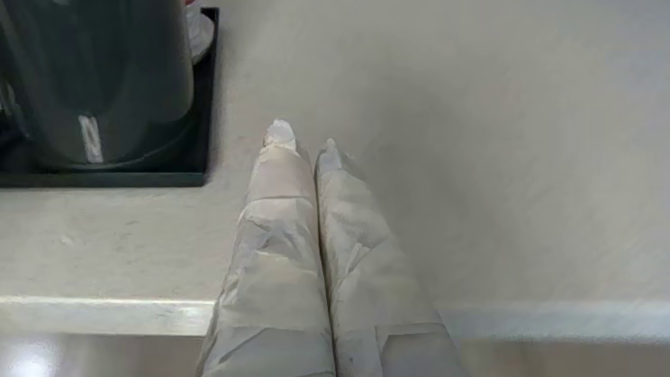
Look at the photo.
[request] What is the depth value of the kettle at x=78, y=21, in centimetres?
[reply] 32.0
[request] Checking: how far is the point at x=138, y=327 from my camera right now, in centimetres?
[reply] 34.5
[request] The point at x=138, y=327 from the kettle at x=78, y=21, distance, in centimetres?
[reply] 18.7
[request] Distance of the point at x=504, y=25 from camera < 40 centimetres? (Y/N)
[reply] N
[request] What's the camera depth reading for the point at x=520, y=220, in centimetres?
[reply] 41.1
